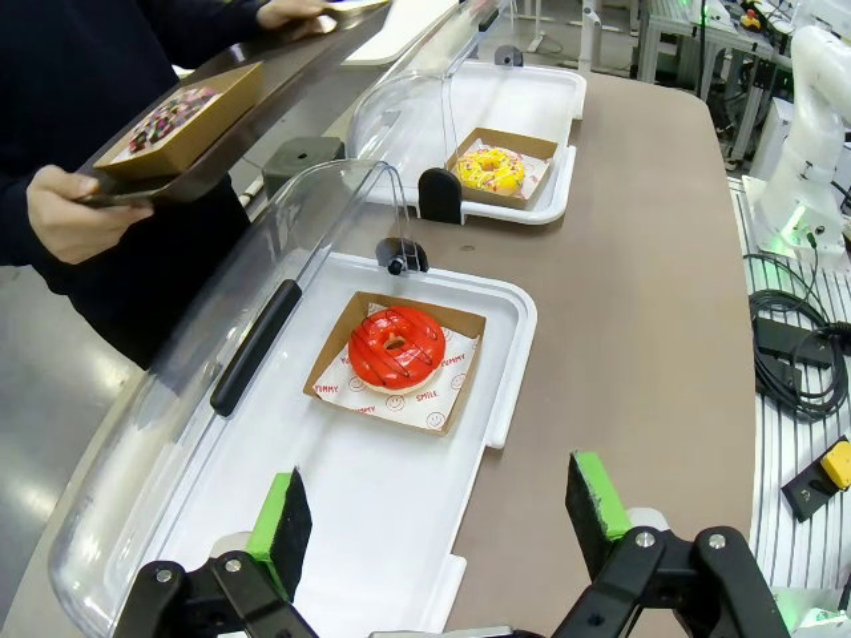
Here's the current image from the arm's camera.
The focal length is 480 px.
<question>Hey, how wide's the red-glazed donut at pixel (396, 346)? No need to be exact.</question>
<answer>0.09 meters</answer>
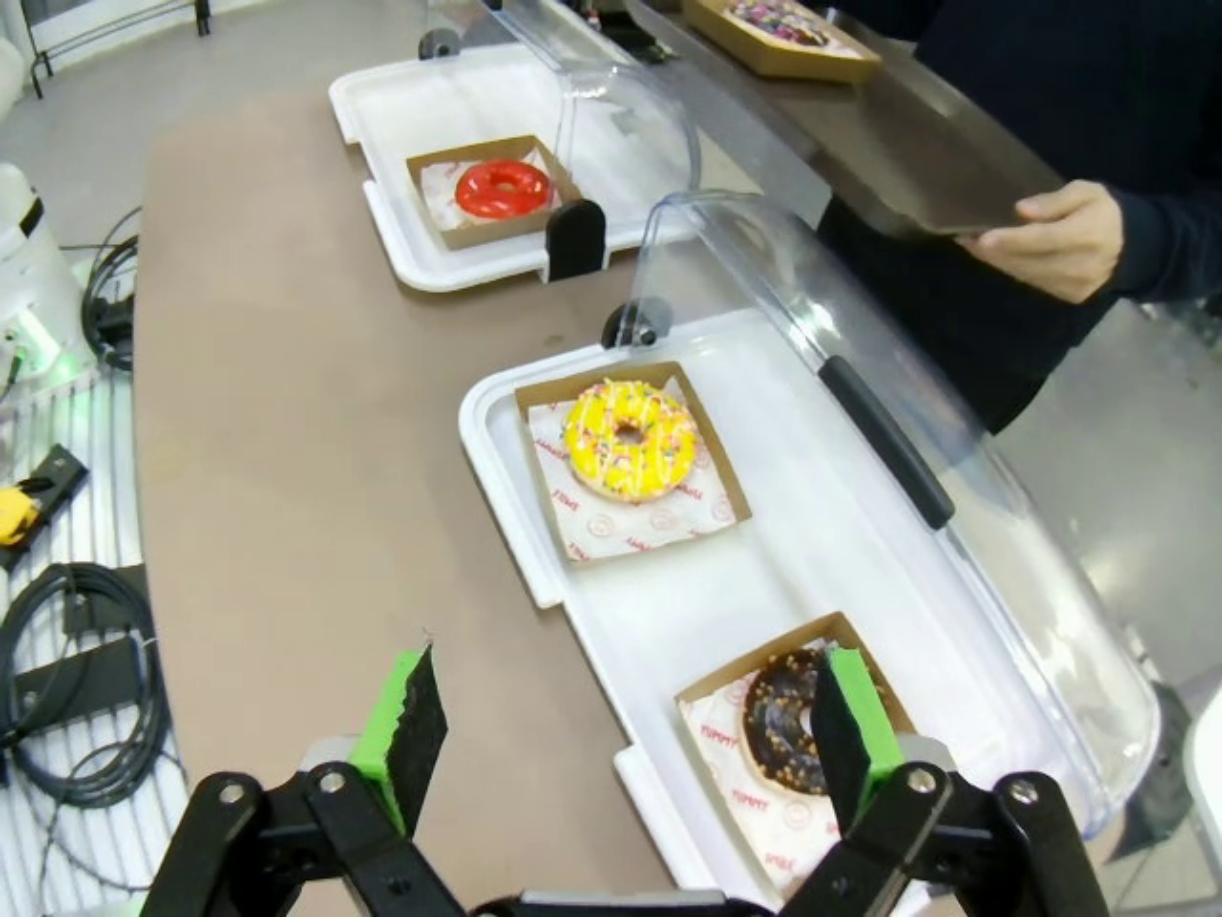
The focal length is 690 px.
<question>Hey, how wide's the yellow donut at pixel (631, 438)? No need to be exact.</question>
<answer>0.09 meters</answer>
